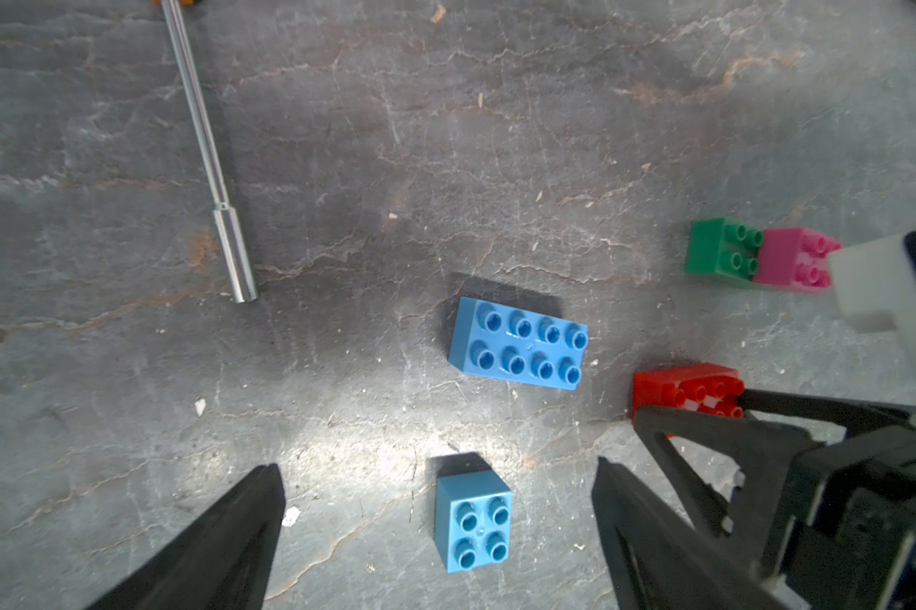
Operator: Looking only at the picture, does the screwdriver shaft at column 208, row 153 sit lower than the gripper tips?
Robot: No.
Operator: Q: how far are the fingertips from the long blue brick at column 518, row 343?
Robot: About 8.1 cm straight-line.
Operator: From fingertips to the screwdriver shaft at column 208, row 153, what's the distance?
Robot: About 13.0 cm straight-line.
